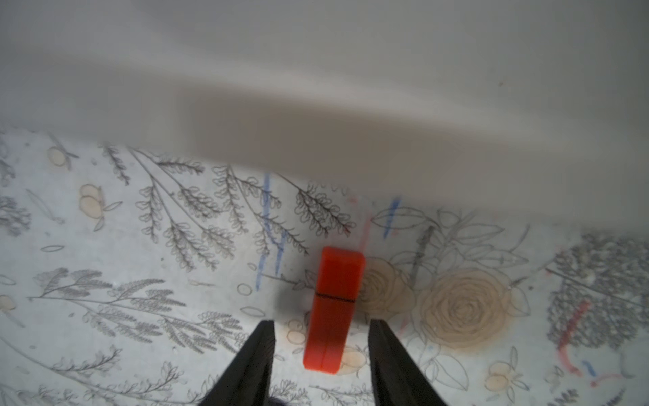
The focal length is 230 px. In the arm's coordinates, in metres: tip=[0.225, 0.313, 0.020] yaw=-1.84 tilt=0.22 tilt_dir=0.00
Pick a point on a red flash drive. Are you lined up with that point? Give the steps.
Red flash drive: pixel (341, 264)
Where the gripper would land: (322, 331)
Gap right in the image ≈ 0.007 m
Gap up in the image ≈ 0.030 m
Image right, in the arm's axes = (cos(yaw), sin(yaw)) = (cos(-1.84), sin(-1.84)) = (-0.266, -0.964)
Image up, in the arm's axes = (-sin(yaw), cos(yaw)) = (0.964, -0.266)
Move = gap right × image right + gap up × image up = 0.007 × (-0.266, -0.964) + 0.030 × (0.964, -0.266) = (0.027, -0.015) m
New position = tip + move = (0.225, 0.313) + (0.027, -0.015) = (0.252, 0.298) m
Distance to move = √(0.027² + (-0.015)²) = 0.031 m
Lined up (within 0.02 m)? 0.031 ≥ 0.02, so no
